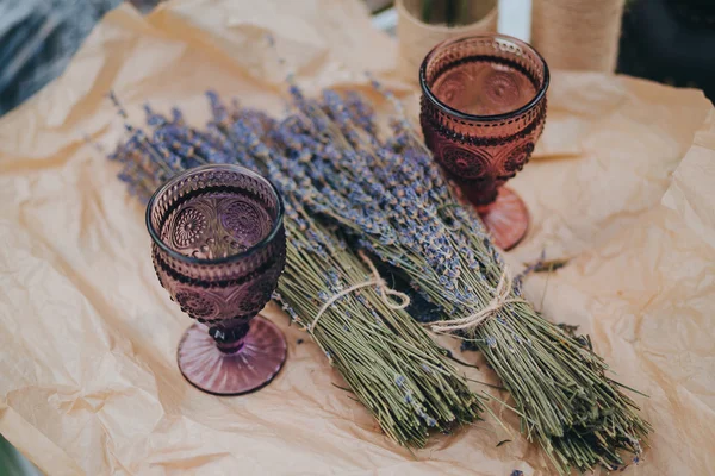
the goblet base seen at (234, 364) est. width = 0.074 meters
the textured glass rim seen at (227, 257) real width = 0.084 meters
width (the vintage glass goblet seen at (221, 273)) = 0.082 meters
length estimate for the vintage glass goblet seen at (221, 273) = 0.152 meters
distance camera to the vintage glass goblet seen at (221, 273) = 0.777 meters
